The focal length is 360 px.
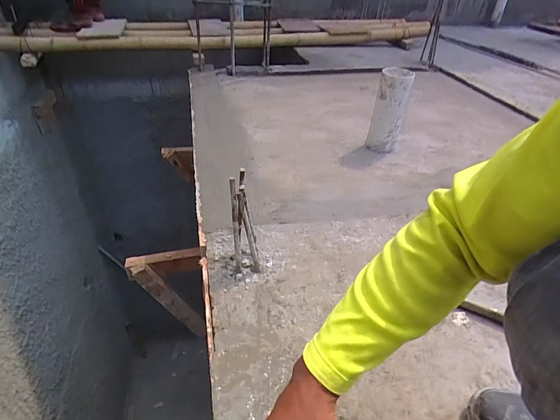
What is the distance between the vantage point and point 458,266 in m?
0.32

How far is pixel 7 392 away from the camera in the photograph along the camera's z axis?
6.110 ft

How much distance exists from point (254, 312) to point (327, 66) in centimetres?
154.5

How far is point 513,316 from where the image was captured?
0.665 feet

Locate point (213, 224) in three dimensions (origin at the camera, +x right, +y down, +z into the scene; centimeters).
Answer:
(-14.3, 3.2, 77.2)

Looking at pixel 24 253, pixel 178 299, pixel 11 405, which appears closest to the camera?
pixel 178 299

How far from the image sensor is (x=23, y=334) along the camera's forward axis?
2.07 meters

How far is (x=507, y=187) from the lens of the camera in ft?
0.83

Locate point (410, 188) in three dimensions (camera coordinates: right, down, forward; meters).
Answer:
(0.333, -0.054, 0.908)

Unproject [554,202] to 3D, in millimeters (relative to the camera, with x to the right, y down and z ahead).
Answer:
(176, -5, 228)

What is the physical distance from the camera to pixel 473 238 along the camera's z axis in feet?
0.94

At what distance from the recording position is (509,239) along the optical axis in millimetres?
265

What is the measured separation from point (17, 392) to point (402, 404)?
230.7 centimetres

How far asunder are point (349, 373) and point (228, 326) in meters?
0.27

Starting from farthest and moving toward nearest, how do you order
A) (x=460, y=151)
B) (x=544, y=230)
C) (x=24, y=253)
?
(x=24, y=253), (x=460, y=151), (x=544, y=230)

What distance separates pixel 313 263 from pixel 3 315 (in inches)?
78.56

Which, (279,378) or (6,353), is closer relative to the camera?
(279,378)

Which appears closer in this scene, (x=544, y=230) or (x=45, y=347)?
(x=544, y=230)

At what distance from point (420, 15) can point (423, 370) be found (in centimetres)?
243.3

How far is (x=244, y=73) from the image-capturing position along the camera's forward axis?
181.3cm

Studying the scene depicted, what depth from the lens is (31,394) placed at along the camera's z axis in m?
2.09

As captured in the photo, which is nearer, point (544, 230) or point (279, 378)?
point (544, 230)

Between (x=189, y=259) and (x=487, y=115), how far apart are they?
3.977ft
